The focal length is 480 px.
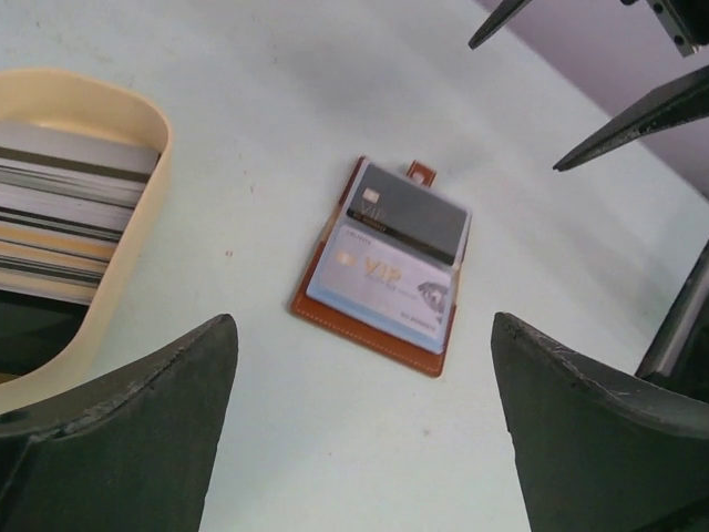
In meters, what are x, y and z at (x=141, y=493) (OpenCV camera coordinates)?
(-0.039, 0.042, 0.088)

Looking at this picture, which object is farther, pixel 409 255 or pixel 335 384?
pixel 409 255

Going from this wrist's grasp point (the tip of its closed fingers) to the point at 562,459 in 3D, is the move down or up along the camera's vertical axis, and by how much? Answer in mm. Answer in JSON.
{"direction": "down", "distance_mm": 21}

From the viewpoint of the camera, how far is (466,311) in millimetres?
340

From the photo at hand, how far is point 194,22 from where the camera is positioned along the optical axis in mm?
417

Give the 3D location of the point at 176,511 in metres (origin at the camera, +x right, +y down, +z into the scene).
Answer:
(-0.038, 0.053, 0.103)

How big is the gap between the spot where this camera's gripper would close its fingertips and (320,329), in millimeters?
148

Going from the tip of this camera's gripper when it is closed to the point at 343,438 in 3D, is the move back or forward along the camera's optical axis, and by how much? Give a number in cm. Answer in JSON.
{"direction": "forward", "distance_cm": 11.3}

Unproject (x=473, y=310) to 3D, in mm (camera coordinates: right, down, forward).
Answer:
(87, 33, 343)

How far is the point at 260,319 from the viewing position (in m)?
0.285

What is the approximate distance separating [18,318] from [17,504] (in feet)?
0.645

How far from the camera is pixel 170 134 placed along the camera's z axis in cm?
28.2

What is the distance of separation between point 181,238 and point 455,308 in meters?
0.186

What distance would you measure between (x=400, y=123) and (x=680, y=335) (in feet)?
1.002

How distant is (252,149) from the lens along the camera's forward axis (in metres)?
0.357

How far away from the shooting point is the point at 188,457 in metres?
0.110

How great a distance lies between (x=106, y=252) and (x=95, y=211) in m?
0.026

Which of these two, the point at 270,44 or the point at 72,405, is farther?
the point at 270,44

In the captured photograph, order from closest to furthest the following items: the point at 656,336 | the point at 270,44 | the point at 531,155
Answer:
1. the point at 656,336
2. the point at 270,44
3. the point at 531,155

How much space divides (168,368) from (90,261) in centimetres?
17.1

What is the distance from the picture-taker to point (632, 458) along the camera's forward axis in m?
0.069

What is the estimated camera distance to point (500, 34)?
0.611 meters

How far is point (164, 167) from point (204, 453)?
0.200 m

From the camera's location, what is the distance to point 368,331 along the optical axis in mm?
297

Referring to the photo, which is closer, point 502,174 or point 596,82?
point 502,174

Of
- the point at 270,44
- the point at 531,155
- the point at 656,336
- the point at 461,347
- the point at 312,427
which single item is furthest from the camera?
the point at 531,155

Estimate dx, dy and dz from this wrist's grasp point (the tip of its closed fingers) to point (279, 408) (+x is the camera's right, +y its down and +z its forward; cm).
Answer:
(-4.4, 5.9, 11.0)
